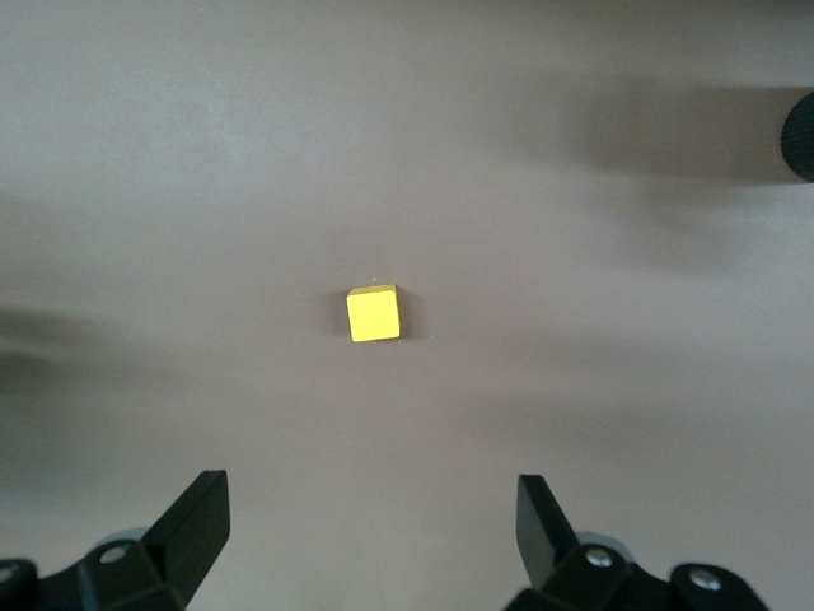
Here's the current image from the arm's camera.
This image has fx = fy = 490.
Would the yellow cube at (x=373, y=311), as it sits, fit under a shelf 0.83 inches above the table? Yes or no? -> No.
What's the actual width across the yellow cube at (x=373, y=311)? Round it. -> 2 inches.
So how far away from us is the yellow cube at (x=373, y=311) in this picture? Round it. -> 20 inches.
